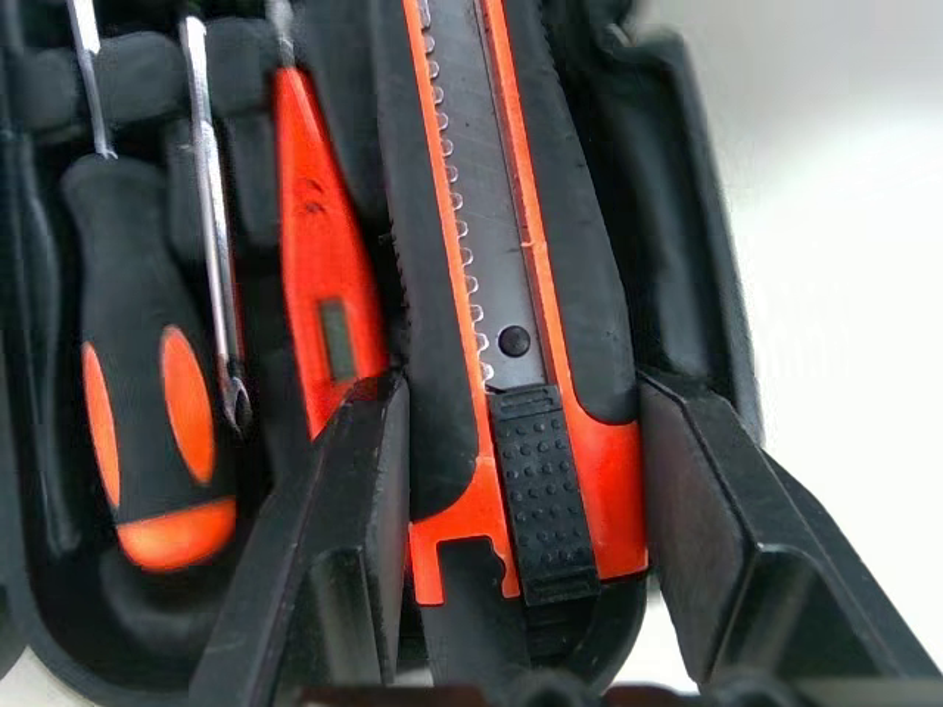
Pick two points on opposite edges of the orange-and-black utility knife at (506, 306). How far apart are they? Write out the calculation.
Real size ≈ 3.8 cm
Endpoints: (410, 314), (623, 298)
Size in pixels = sqrt((623 - 410)^2 + (314 - 298)^2) = 214 px
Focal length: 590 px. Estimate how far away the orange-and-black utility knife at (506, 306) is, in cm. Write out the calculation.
Depth = focal length * real size / size in pixels = 590 * 3.8 / 214 = 10.5 cm
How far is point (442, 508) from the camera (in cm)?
9.3
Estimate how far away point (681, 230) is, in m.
0.111
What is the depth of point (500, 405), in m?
0.095
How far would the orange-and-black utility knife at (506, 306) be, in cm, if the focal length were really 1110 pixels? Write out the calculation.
Depth = focal length * real size / size in pixels = 1110 * 3.8 / 214 = 19.7 cm
